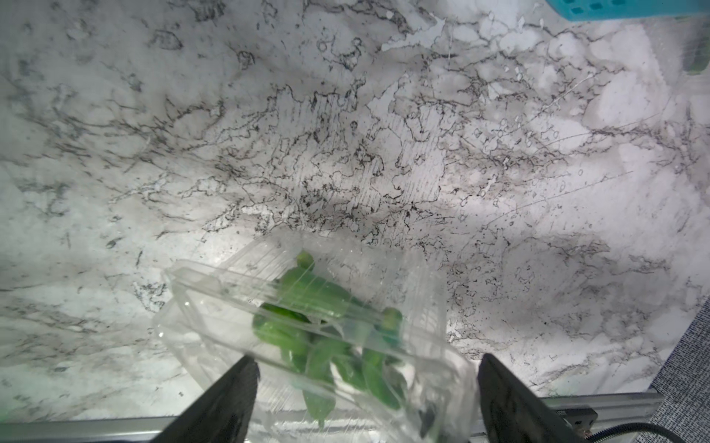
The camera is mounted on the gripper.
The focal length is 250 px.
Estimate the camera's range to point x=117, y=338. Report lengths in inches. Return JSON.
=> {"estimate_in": 6.7}
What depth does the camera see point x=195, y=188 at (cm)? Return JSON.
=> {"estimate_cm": 15.5}
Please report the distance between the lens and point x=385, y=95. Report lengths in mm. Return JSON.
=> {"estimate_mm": 168}
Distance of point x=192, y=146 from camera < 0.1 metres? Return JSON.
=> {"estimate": false}
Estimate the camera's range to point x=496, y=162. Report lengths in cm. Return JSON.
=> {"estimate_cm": 20.8}
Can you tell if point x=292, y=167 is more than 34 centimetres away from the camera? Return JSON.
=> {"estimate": false}
